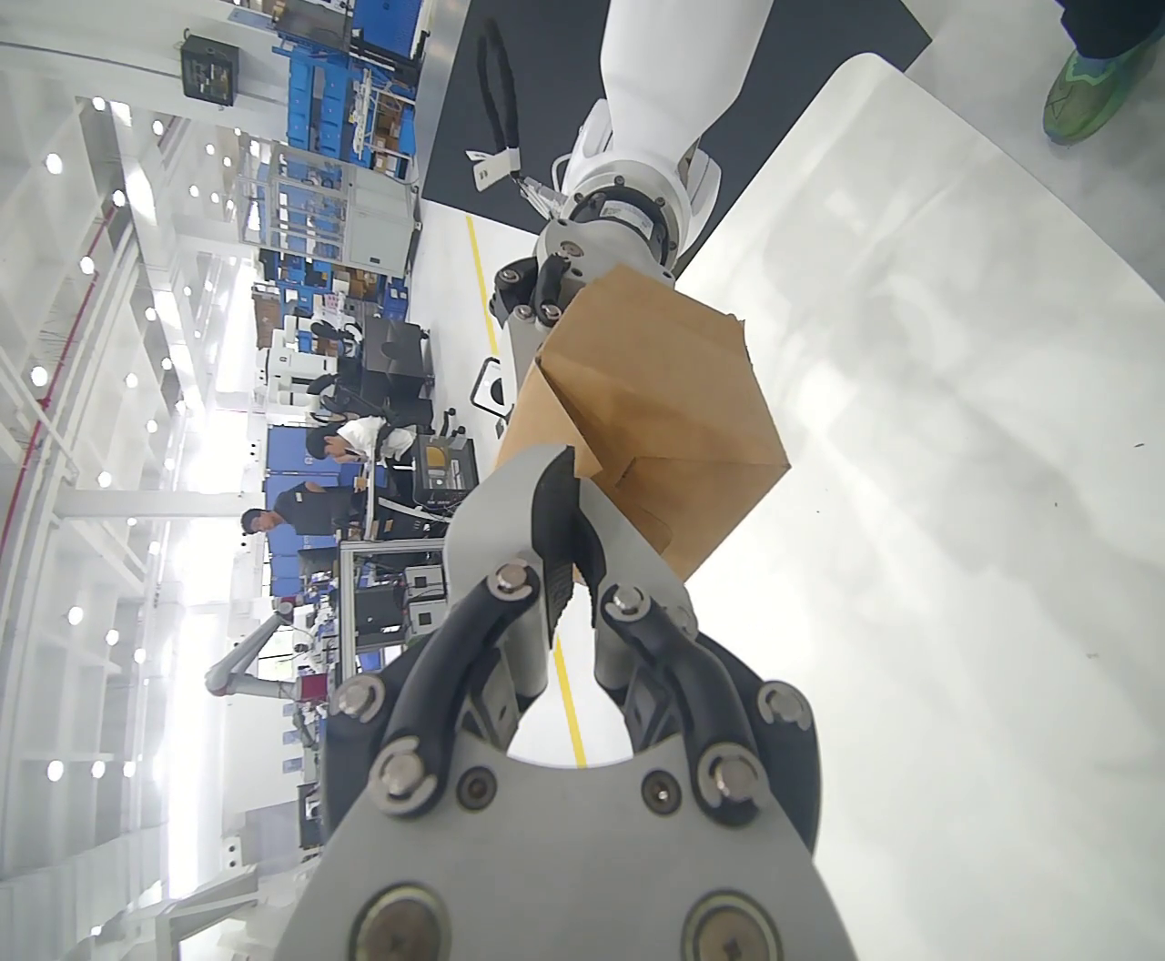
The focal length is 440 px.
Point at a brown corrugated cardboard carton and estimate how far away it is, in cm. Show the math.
Position in the image: (644, 379)
Opposite edges: (543, 344), (770, 487)
Span in pixels = √((770 - 543)² + (487 - 344)²) = 268 px
Real span ≈ 8.7 cm
Depth = focal length · real span / span in pixels = 440 · 8.7 / 268 = 14.3 cm
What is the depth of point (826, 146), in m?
0.380
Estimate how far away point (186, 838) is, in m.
4.453
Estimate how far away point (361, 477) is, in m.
3.080
